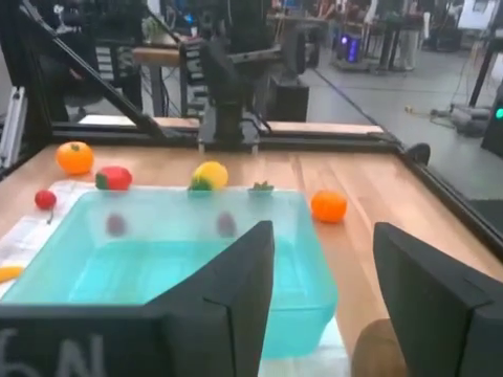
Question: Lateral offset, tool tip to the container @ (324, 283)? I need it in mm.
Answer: Right: 23 millimetres.

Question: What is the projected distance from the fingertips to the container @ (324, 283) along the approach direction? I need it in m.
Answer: 0.153 metres.

